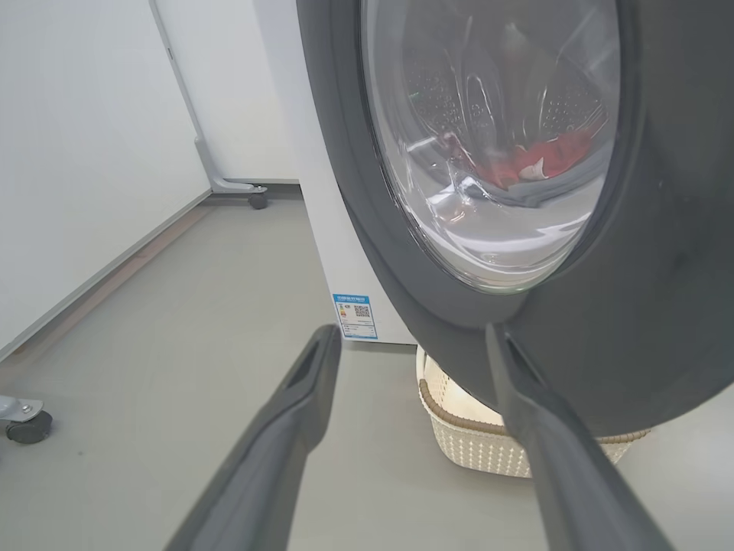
[request] delta depth pixel (238,214) vs pixel (193,59)?
[reply] around 9.5 inches
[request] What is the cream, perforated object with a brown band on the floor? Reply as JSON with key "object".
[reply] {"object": "basket"}
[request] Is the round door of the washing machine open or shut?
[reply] open
[request] need distance the basket at (475,435) to pixel (202,99)
[reply] around 46.4 inches
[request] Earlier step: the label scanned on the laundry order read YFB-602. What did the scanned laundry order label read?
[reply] YFB-602
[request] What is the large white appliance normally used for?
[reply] washing clothes
[request] For my depth test, please say which of pixel (202,99) and the basket at (475,435) is the farther object.
[reply] pixel (202,99)
[request] what is distance between pixel (151,216) and pixel (193,59)
[reply] around 17.5 inches
